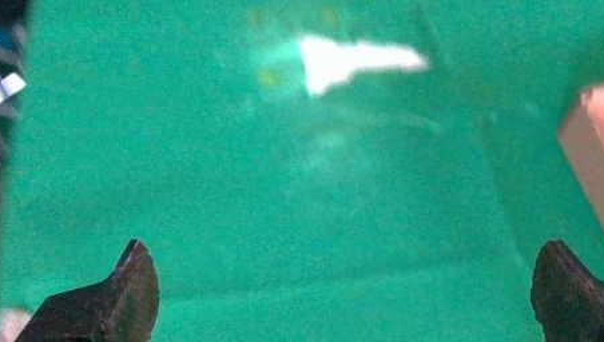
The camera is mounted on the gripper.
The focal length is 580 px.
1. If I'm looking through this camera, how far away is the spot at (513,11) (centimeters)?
52.4 cm
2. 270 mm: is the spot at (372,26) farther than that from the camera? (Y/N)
Y
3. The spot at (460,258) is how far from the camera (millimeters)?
383 mm
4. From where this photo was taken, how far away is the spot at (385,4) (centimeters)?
52.7 cm
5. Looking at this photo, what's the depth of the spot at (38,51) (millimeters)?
489 mm
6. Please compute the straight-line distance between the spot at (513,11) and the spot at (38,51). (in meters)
0.408 m
